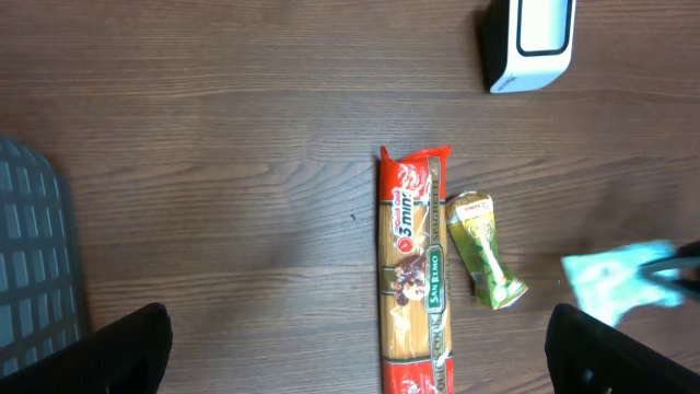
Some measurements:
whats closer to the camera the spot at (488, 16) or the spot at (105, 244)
spot at (105, 244)
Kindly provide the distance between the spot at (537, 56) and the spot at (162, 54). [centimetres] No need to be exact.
44
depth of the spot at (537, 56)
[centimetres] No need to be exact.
42
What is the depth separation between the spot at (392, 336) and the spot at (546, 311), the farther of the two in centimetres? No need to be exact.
7
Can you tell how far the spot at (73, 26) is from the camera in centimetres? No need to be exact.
40
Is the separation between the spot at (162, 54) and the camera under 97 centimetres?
Yes.
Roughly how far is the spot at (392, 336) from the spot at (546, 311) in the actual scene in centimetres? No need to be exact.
22
